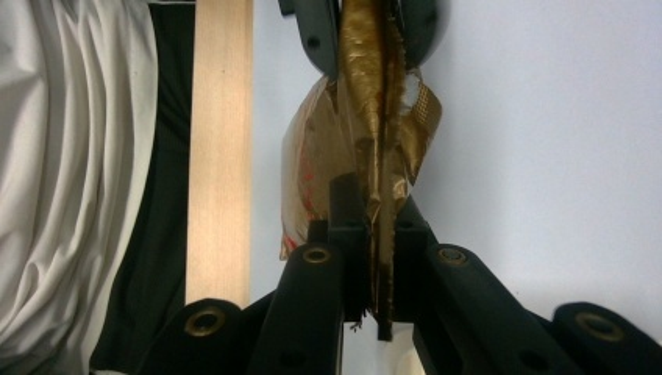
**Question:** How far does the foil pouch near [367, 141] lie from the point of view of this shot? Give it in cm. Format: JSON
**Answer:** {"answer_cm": 7.7}

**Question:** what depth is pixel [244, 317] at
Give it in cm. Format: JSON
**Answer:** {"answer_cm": 6.0}

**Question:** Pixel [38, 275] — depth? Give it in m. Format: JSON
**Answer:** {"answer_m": 0.275}

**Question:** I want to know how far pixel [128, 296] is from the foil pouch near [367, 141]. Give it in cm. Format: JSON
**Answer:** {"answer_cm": 32.0}

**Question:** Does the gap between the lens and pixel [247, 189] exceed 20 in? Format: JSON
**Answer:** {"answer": false}

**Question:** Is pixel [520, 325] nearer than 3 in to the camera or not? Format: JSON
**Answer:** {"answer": true}

